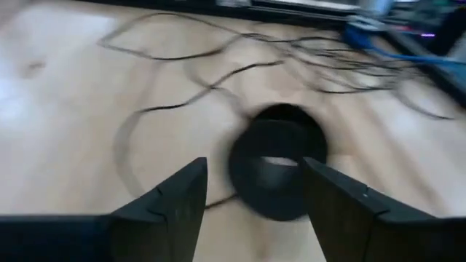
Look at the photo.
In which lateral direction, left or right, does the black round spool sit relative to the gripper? right
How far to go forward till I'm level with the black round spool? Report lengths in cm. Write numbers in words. twelve centimetres
